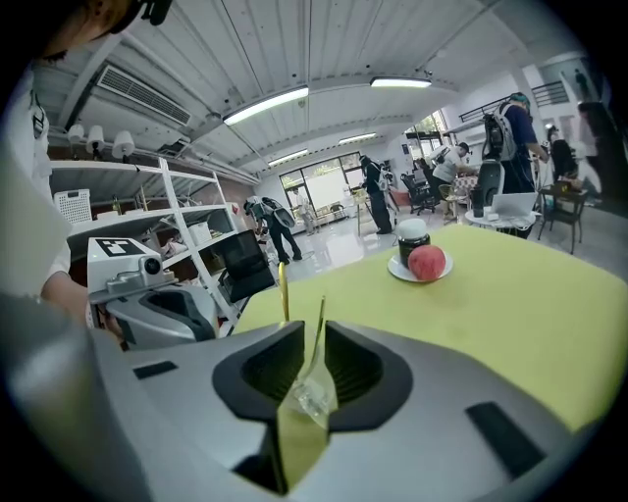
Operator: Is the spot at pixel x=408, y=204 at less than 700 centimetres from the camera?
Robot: yes
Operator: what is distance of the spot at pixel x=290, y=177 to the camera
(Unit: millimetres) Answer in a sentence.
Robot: The camera is separated from the spot at pixel x=290, y=177 by 3940 millimetres.
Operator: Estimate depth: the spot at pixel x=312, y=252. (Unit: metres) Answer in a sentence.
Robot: From where the picture was taken, the spot at pixel x=312, y=252 is about 3.017 metres away.
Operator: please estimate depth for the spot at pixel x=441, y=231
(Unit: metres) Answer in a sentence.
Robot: The estimated depth of the spot at pixel x=441, y=231 from the camera is 0.394 metres.
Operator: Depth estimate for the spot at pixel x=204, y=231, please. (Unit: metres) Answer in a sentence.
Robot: In this image, the depth of the spot at pixel x=204, y=231 is roughly 1.304 metres.
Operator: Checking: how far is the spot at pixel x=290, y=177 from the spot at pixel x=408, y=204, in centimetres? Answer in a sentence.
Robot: The spot at pixel x=408, y=204 lies at a distance from the spot at pixel x=290, y=177 of about 318.1 centimetres.
